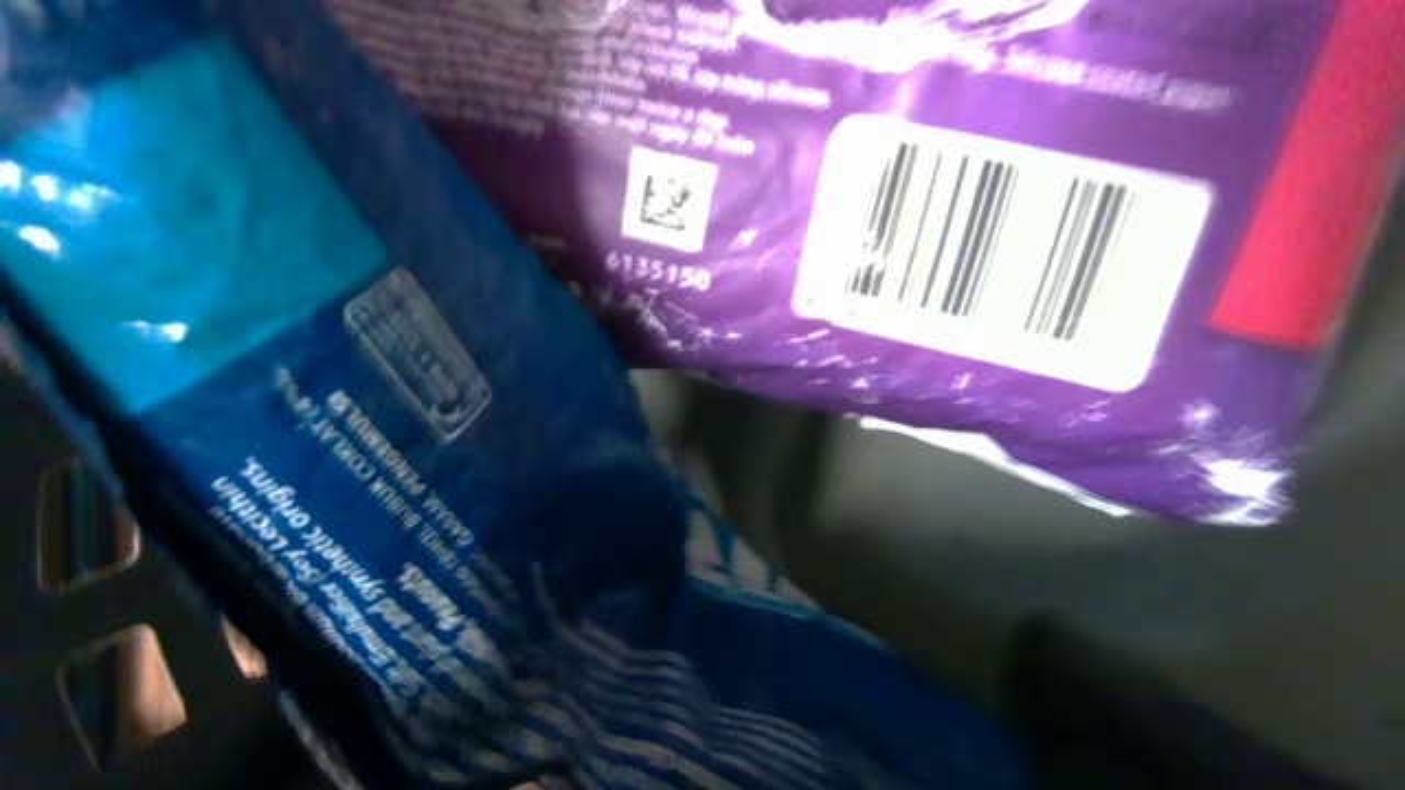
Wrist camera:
What would you say the width of the barcode @ [997, 251] is?
The barcode @ [997, 251] is approximately 1.9 cm in width.
depth from camera for the barcode @ [997, 251]
In this image, the depth of the barcode @ [997, 251] is roughly 6.5 cm.
Tell me how long the barcode @ [997, 251] is, end to end.
Measured along its longest side, the barcode @ [997, 251] is about 3.3 cm.
